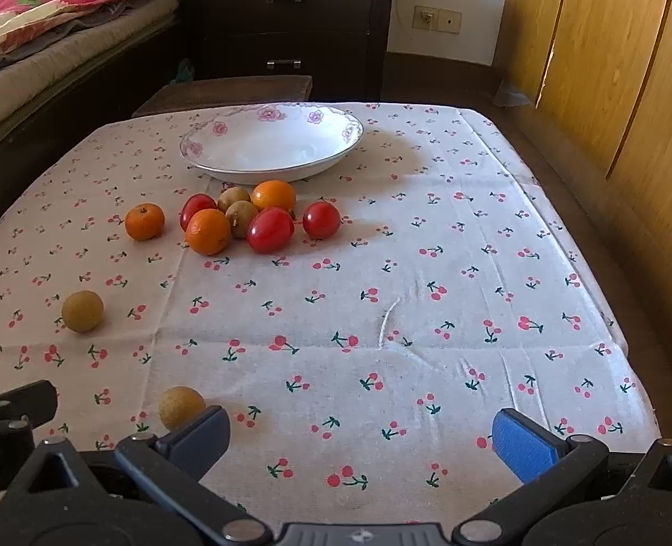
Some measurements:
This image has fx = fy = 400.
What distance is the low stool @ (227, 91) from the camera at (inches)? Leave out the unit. 23.6
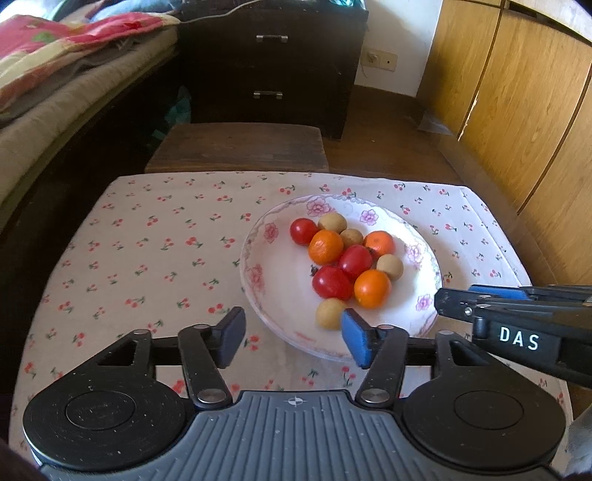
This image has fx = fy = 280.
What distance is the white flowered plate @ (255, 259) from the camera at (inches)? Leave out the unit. 9.7
